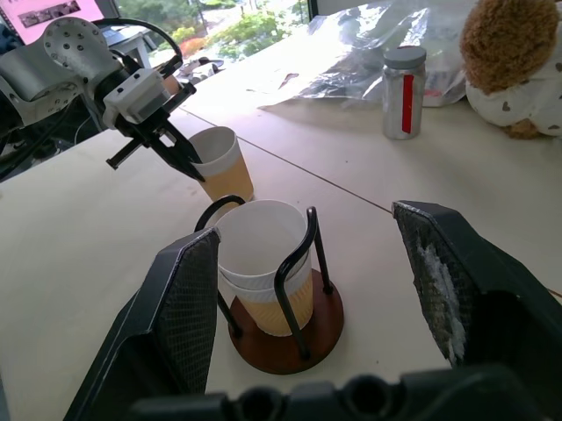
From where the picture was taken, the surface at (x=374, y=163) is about 438 mm away.
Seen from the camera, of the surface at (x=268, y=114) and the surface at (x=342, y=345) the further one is the surface at (x=268, y=114).
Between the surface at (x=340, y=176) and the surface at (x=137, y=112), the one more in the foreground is the surface at (x=137, y=112).
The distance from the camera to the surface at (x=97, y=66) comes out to 316 mm.
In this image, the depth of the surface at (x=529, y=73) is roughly 357 mm.
